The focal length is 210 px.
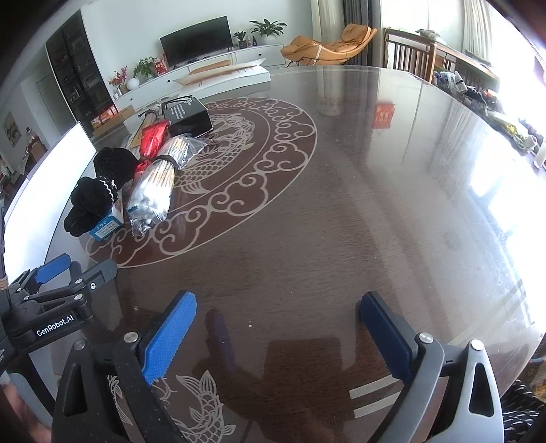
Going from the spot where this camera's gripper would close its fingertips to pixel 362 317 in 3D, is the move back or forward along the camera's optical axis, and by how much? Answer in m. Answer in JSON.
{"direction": "back", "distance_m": 0.024}

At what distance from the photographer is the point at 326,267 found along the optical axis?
0.130m

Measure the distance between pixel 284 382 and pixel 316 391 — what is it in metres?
0.019

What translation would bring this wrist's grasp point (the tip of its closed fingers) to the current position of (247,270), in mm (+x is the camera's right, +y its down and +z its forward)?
(-20, -12, 6)

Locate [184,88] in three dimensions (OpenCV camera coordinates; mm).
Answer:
(-220, -348, 377)

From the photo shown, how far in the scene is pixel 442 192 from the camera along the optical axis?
15.1 centimetres

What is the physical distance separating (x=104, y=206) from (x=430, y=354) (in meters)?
0.246

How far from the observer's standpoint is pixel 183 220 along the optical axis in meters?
0.168

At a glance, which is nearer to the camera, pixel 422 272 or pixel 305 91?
pixel 422 272

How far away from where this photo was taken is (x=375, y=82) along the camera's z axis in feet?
1.087

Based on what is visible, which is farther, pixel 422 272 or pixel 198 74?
pixel 198 74

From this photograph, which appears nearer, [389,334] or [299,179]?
[389,334]

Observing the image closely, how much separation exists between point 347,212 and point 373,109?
219mm

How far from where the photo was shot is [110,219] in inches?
6.37

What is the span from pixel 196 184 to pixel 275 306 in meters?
0.140

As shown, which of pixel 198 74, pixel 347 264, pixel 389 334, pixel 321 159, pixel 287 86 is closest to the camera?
pixel 389 334

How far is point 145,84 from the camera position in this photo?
1821 millimetres

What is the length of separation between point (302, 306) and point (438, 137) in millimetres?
288

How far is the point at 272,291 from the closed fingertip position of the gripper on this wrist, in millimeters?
5

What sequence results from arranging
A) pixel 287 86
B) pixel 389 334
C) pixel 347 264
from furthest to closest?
1. pixel 287 86
2. pixel 347 264
3. pixel 389 334

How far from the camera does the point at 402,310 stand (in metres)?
0.106

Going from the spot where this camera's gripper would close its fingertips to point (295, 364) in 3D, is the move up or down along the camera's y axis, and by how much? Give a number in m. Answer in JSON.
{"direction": "down", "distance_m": 0.036}

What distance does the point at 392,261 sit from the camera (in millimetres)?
125

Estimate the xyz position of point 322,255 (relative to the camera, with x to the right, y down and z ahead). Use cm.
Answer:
(3.0, 1.4, 13.5)

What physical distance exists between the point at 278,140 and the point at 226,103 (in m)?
0.185

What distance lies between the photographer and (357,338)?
10.3 centimetres

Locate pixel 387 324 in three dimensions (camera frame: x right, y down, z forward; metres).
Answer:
(0.050, 0.041, 0.079)
